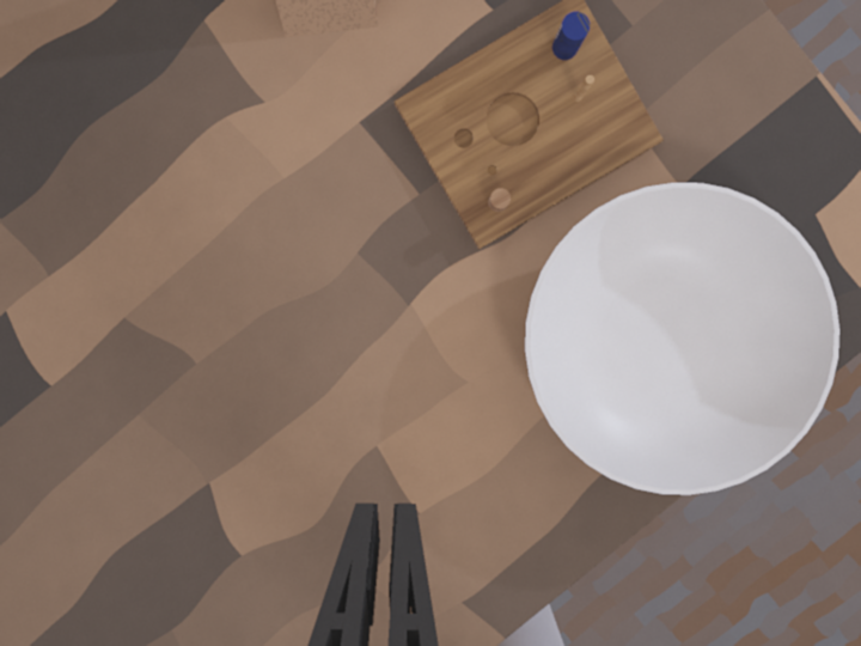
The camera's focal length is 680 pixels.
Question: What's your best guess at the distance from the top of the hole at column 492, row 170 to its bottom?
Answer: 0.003 metres

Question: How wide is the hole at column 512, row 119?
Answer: 0.035 metres

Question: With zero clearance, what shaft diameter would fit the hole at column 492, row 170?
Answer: 0.007 metres

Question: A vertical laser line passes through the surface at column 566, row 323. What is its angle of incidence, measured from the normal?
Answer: 34 deg

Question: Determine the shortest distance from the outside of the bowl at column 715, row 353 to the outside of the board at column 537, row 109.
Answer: 0.032 metres

